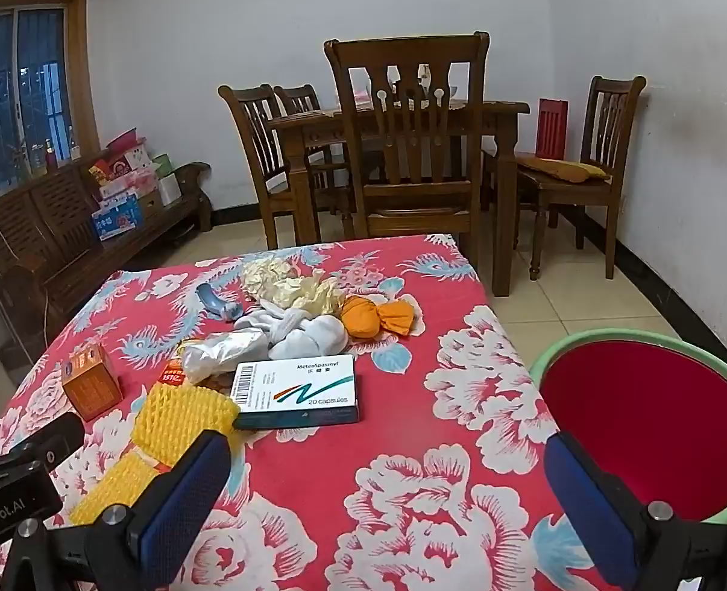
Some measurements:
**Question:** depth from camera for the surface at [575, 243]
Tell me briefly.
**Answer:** Looking through the camera, the surface at [575, 243] is about 176.6cm away.

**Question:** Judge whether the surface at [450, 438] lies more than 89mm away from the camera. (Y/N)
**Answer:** Y.

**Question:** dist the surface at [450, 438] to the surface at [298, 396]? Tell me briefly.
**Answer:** The direct distance between the surface at [450, 438] and the surface at [298, 396] works out to 10.4cm.

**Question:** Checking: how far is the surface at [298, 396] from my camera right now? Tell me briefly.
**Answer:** The surface at [298, 396] sits 23.9cm from the camera.

